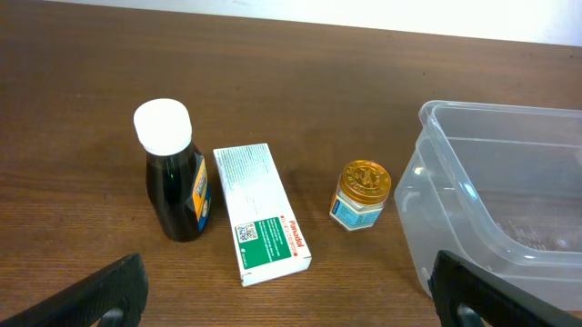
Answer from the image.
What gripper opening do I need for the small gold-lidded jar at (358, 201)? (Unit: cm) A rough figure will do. Something like 4 cm.
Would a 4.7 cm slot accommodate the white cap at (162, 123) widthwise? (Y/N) Y.
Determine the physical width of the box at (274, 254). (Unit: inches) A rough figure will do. Close to 2 in.
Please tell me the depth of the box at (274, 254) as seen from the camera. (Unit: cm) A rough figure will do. Close to 21 cm.
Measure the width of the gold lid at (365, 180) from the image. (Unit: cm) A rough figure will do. Just about 4 cm.
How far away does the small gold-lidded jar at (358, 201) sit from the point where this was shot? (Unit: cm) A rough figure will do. About 23 cm.
